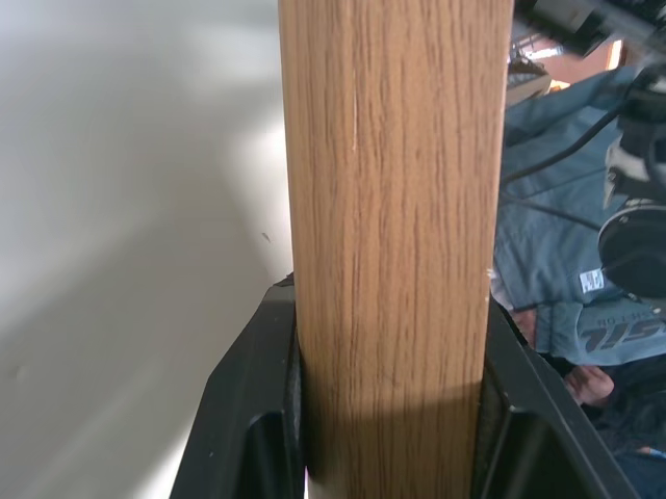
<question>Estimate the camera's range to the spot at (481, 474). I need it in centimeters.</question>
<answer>About 6.1 centimeters.</answer>
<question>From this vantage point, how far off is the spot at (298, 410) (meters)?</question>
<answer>About 0.063 meters.</answer>
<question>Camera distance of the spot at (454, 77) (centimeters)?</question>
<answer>About 5.4 centimeters.</answer>
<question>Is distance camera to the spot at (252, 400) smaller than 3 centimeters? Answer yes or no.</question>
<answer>No.</answer>
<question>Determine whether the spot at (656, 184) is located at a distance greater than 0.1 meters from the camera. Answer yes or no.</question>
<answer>Yes.</answer>
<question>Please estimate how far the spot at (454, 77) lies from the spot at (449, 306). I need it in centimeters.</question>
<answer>About 3.1 centimeters.</answer>
